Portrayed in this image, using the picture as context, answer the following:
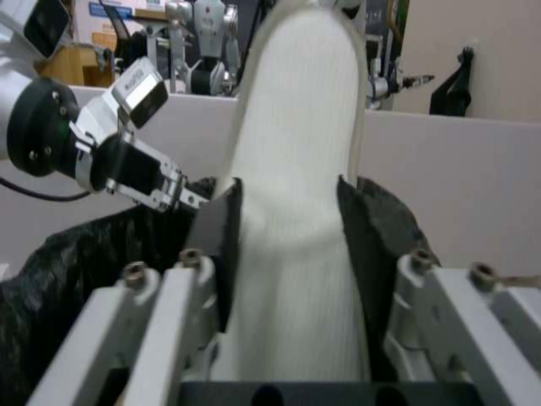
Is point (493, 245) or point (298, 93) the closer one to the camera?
point (298, 93)

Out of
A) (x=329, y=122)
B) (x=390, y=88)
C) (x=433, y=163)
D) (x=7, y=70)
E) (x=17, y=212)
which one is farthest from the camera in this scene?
(x=390, y=88)

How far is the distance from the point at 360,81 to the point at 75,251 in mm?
221

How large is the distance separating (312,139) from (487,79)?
154.8cm

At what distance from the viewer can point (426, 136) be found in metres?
0.738

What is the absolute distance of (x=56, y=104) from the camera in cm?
22.6

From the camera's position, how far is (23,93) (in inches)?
8.51

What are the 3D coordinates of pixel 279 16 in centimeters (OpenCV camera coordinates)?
(0.5, -9.0, 17.8)

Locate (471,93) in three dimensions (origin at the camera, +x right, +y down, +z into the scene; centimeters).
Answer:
(99.7, -40.5, 136.1)

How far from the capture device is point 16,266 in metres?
0.633

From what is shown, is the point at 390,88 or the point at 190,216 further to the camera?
the point at 390,88

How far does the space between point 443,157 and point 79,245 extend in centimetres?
84.9

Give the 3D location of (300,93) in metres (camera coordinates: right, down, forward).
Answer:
(0.017, -0.050, 0.168)

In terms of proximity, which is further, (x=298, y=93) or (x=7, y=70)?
(x=7, y=70)

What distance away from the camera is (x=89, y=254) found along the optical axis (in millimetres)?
207

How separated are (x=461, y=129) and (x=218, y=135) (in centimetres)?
65.9

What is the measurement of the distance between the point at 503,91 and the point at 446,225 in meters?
0.750

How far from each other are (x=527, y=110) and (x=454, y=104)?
0.298 m

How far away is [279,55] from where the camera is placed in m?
0.174

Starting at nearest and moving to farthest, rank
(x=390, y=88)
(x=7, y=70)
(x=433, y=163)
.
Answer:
(x=7, y=70), (x=433, y=163), (x=390, y=88)

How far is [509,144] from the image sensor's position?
792 mm

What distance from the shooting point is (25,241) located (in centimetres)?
62.9

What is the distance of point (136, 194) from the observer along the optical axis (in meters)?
0.233
